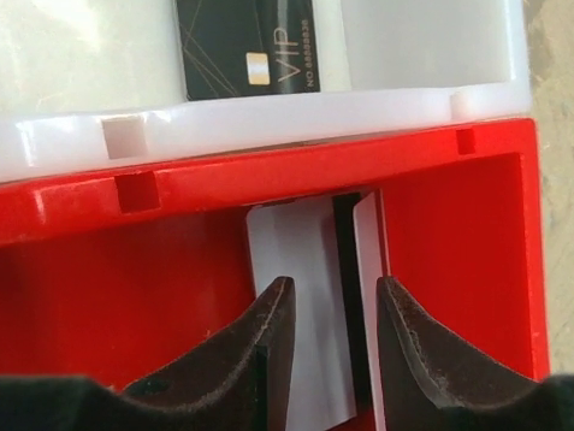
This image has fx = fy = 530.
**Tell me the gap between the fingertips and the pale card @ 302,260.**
4 cm

